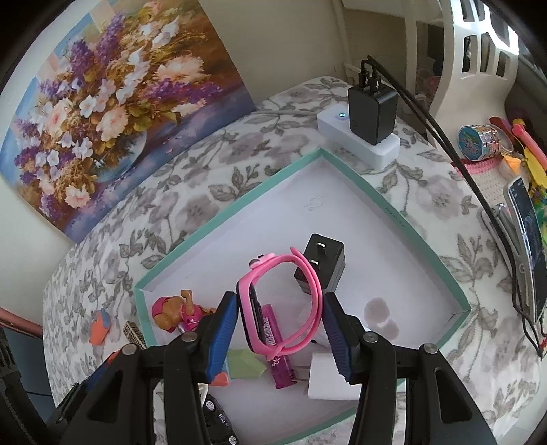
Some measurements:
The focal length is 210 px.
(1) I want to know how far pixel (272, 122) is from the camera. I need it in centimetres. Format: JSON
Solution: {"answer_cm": 31.3}
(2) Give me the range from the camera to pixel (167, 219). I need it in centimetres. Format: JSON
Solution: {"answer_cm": 29.2}
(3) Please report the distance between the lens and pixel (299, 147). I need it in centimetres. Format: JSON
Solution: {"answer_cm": 26.8}
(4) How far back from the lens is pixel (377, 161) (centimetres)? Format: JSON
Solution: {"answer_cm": 21.4}
